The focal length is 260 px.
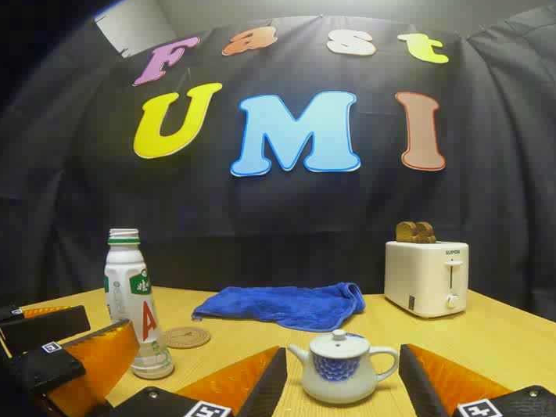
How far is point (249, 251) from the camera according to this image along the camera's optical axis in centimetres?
67.7

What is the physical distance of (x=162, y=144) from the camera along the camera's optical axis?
74.2 centimetres

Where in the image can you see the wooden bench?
[539, 346]

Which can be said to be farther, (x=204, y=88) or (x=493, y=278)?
(x=204, y=88)

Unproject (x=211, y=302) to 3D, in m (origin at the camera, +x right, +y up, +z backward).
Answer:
(-0.158, -0.227, -0.509)

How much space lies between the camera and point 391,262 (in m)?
0.537

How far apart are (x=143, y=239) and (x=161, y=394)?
29.95 inches

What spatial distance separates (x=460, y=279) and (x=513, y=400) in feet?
1.400

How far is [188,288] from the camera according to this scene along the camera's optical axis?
2.314 feet

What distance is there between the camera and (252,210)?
0.687 meters

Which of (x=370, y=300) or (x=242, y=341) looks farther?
(x=370, y=300)

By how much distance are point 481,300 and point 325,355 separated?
0.522 metres

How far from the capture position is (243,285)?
67.6 cm

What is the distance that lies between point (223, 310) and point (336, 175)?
1.595ft

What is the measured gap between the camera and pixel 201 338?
356mm

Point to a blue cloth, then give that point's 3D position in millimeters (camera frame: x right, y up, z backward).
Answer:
[280,304], at (-2, -219, -473)

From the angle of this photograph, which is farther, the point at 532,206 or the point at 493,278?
the point at 493,278

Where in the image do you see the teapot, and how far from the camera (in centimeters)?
[341, 375], 17.8 centimeters

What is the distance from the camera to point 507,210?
51.7 centimetres

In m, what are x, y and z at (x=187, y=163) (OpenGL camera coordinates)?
(-0.288, 0.163, -0.737)
